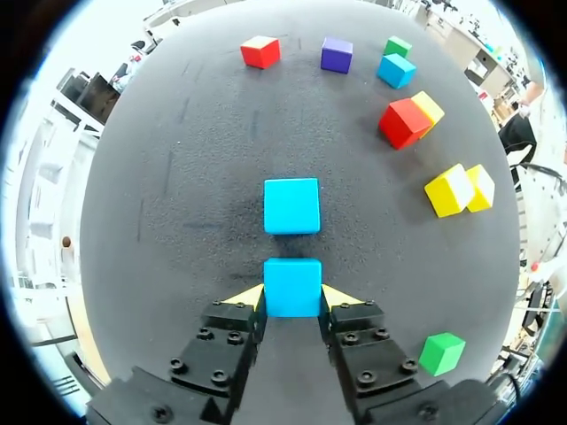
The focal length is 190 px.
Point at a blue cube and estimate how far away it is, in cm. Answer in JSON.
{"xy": [292, 285], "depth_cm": 10.0}
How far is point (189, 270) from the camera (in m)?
0.13
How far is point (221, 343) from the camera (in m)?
0.06
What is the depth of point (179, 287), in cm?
12.5
